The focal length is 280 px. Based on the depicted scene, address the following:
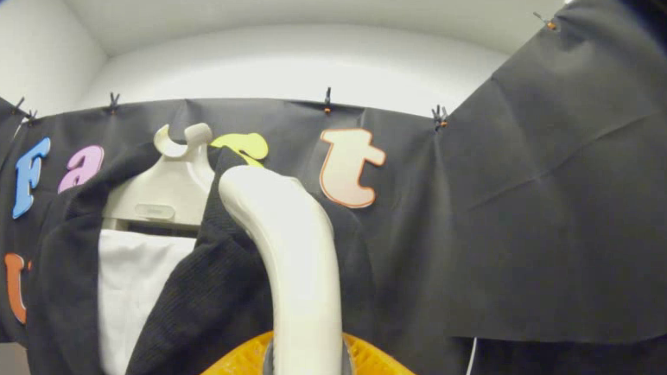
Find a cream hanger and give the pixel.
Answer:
[168, 192]

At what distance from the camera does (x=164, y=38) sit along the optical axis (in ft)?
3.992

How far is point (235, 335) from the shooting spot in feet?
0.556

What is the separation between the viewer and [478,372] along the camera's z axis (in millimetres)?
501

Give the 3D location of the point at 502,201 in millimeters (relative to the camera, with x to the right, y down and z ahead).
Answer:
(375, 23, 534)

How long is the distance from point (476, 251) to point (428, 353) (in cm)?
32.7

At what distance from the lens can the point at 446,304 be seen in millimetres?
624

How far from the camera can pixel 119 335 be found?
0.491 ft

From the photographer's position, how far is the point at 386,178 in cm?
80.6

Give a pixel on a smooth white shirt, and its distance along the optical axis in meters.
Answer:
[132, 296], 0.173 meters

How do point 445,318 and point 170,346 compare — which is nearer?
point 170,346

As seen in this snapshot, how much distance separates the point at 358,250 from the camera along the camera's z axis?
23.1 cm

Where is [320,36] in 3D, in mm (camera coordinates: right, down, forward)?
(-46, -844, 1153)

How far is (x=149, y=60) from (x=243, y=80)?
0.767 metres

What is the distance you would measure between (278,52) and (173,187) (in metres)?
1.103

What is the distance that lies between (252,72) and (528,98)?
38.86 inches

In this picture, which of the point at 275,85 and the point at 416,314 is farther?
the point at 275,85

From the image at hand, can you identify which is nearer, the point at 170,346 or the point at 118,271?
the point at 170,346

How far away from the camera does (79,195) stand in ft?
0.674
